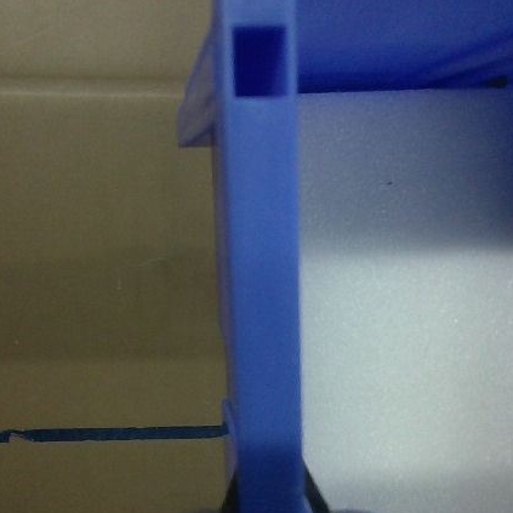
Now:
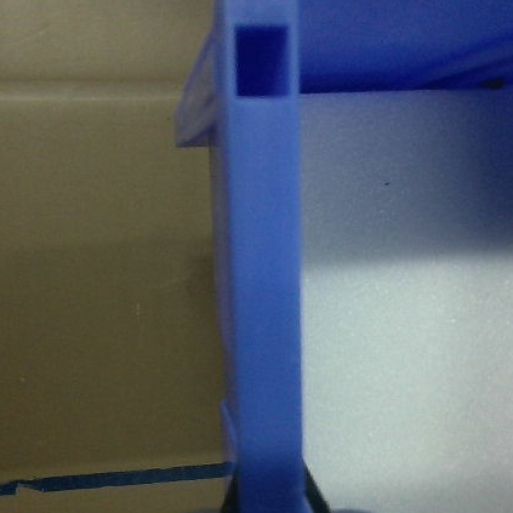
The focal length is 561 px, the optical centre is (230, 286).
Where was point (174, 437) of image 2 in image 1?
[149, 401]
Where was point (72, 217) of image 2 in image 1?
[63, 201]
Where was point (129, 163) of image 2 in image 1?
[115, 154]
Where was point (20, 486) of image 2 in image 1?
[13, 436]
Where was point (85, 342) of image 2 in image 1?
[72, 313]
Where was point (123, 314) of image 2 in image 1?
[106, 290]
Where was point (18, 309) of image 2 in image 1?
[14, 281]
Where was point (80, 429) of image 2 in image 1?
[66, 390]
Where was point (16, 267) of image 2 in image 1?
[13, 244]
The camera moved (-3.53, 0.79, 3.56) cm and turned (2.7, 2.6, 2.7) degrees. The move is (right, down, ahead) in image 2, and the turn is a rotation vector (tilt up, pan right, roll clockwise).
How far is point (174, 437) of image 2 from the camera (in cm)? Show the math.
Same point in image 1: (149, 401)
Lens distortion: small
Without the rotation = (149, 401) rotated by (-2.7, -2.6, -2.7) degrees = (128, 434)
Parallax in x = 128 - 174 = -46 px
Pixels from centre = 128 - 230 = -102 px
Depth = (focal length · move right - pixels from centre · move ahead) / parallax = (561 · (-3.53) - (-102) · 3.56) / (-46) = (-1980.33 - (-363.12)) / (-46) = -1617.21 / (-46) = 35.2 cm
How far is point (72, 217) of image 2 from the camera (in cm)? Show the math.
Same point in image 1: (63, 201)
Lens distortion: small
Without the rotation = (63, 201) rotated by (-2.7, -2.6, -2.7) degrees = (33, 235)
Parallax in x = 33 - 72 = -39 px
Pixels from centre = 33 - 230 = -197 px
Depth = (focal length · move right - pixels from centre · move ahead) / parallax = (561 · (-3.53) - (-197) · 3.56) / (-39) = (-1980.33 - (-701.32)) / (-39) = -1279.01 / (-39) = 32.8 cm
